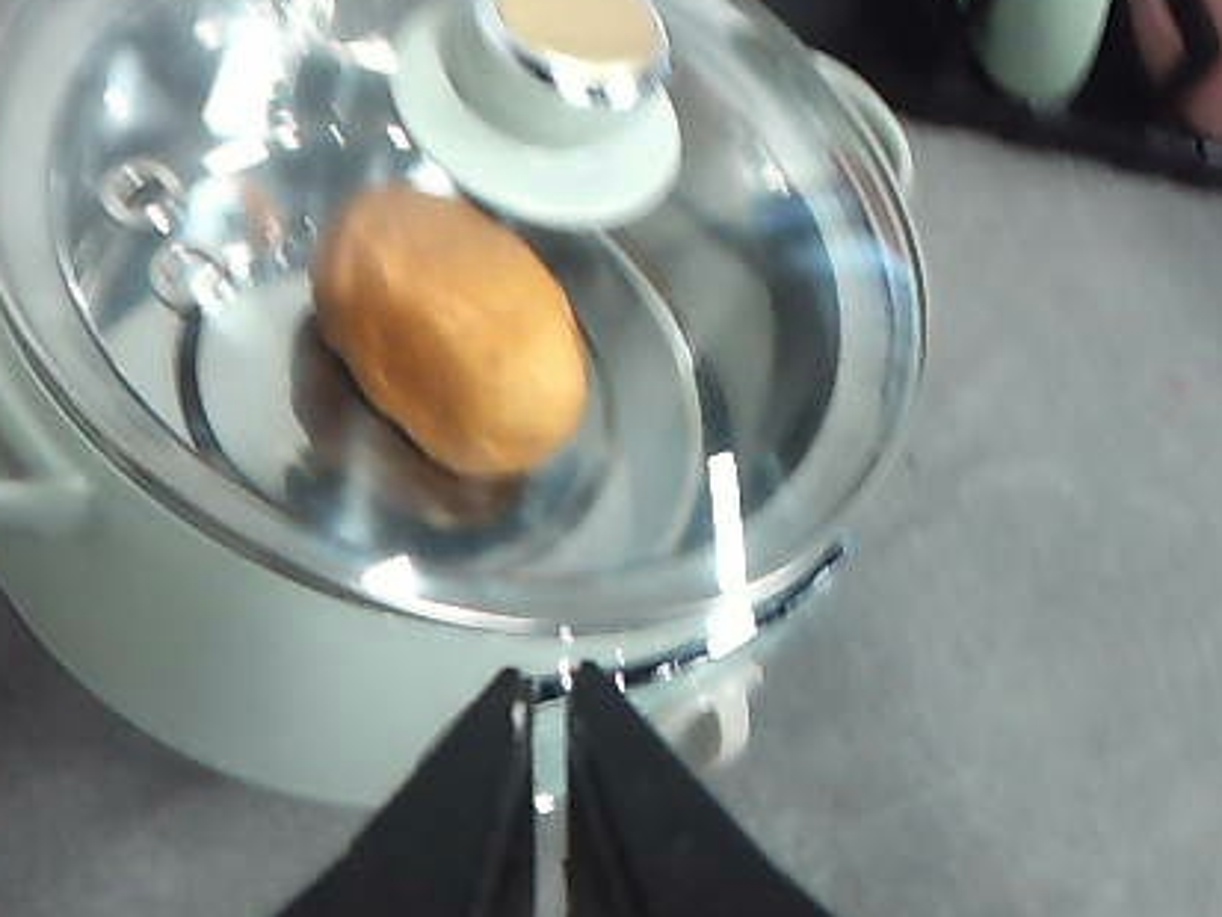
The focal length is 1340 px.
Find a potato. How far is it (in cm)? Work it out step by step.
Position in the image: (454, 329)
Endpoints: (341, 215), (566, 441)
Apparent size = sqrt((566 - 341)^2 + (441 - 215)^2) = 319 px
Real size: about 9.0 cm
Depth = focal length * real size / apparent size = 1340 * 9.0 / 319 = 37.8 cm
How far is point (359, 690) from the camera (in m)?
0.295
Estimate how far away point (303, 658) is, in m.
0.287
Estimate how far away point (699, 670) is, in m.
0.309
